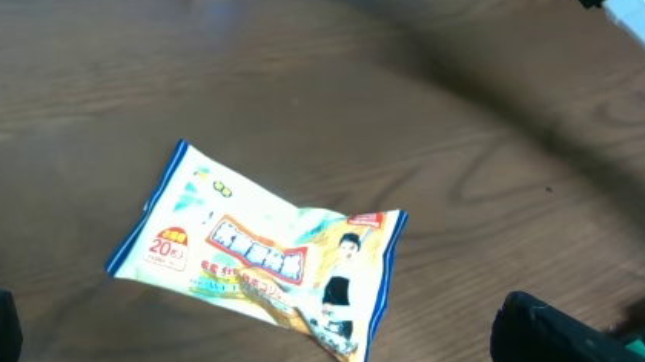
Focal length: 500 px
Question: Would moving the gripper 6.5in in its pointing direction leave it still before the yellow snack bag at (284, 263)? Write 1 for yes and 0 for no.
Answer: 1

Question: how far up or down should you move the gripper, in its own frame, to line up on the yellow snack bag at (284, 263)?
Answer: Down: 7.9in.

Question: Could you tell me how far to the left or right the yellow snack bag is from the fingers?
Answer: Right: 1.0in.

